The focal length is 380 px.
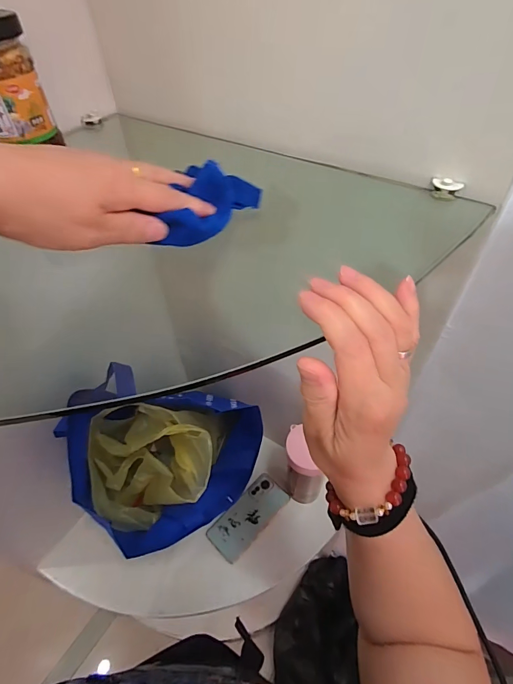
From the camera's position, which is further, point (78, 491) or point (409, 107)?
point (78, 491)

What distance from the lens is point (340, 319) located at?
0.669ft

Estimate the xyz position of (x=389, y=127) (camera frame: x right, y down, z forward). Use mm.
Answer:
(108, -174, 305)

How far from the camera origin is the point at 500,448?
0.513m

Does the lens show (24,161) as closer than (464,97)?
Yes

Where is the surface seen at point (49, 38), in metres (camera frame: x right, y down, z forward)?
(-0.275, -0.402, 0.498)

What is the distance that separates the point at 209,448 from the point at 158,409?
0.335ft

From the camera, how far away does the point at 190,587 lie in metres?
0.657

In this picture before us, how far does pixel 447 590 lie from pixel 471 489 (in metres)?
0.309

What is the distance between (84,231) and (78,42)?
0.490 m

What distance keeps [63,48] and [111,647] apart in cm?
143.4

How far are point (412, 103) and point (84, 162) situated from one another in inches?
9.66

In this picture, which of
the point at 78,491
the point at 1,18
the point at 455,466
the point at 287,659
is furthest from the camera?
the point at 287,659

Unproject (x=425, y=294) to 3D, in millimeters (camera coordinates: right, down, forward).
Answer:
(176, -49, 391)

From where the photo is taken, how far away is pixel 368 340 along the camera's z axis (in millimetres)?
204

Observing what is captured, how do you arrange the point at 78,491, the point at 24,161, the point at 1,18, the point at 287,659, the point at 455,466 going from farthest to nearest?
1. the point at 287,659
2. the point at 455,466
3. the point at 78,491
4. the point at 1,18
5. the point at 24,161

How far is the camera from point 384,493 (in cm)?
26.0

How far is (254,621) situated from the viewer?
44.61 inches

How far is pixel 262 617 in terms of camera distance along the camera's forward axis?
1134mm

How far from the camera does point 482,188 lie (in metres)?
0.303

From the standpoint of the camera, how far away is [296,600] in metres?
1.059

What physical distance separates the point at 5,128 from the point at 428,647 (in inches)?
21.55

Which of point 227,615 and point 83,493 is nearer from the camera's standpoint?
point 83,493
